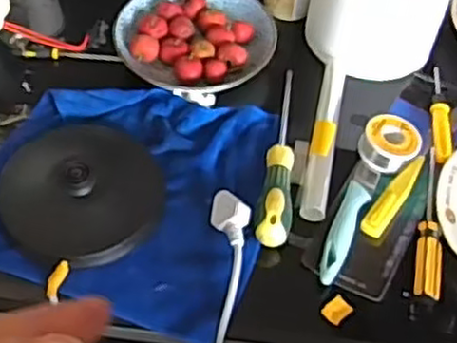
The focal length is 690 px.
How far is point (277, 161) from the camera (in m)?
0.68
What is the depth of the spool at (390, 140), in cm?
69.6
